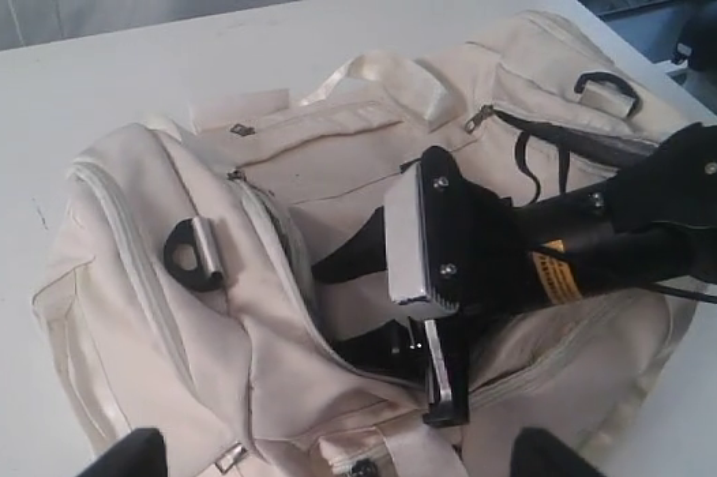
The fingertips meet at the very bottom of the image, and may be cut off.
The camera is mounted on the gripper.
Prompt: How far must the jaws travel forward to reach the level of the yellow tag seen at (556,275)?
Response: ~209 mm.

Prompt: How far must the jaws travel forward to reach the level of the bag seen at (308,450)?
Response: ~207 mm.

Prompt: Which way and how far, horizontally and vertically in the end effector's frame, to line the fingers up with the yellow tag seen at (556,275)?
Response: 107 mm right, then 33 mm down.

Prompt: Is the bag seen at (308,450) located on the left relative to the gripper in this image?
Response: Yes.

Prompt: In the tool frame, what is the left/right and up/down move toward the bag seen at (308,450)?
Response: 14 mm left, then 132 mm down.

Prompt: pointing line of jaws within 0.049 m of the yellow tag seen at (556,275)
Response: No.

